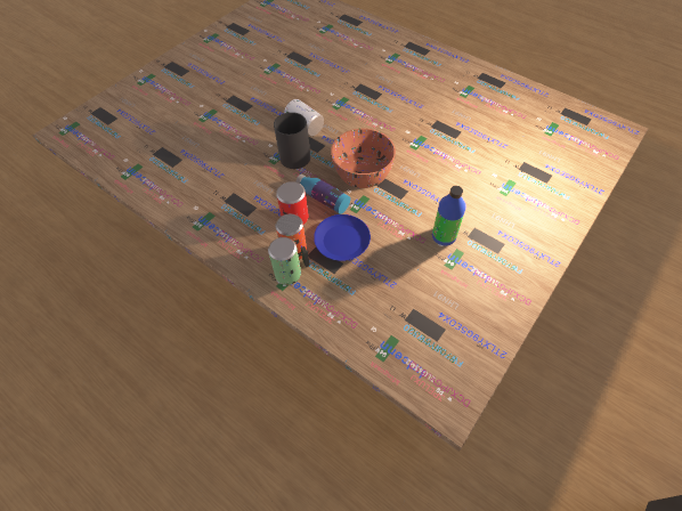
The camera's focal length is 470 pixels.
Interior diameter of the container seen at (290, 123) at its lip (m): 0.087 metres
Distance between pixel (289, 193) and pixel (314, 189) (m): 0.107 metres
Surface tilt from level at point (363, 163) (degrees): 0 degrees
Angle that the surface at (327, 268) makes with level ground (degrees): 0 degrees
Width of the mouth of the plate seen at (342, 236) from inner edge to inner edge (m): 0.146 metres
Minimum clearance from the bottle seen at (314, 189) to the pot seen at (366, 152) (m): 0.044 metres
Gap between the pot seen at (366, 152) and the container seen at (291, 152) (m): 0.072 metres
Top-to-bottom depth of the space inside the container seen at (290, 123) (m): 0.129 metres
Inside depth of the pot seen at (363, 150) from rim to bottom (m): 0.075 metres
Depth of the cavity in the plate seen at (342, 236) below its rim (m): 0.017 metres
